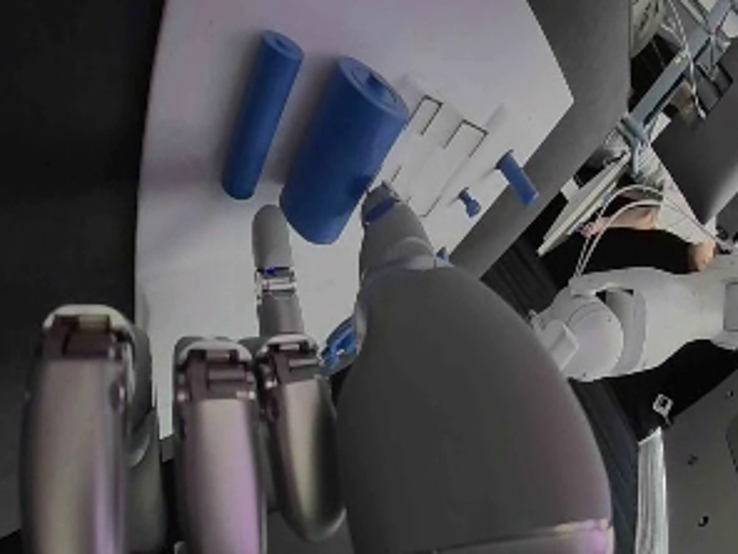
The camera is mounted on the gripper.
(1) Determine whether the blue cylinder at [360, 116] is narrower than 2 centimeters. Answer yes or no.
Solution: No.
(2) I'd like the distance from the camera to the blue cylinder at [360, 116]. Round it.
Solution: ~12 centimeters.
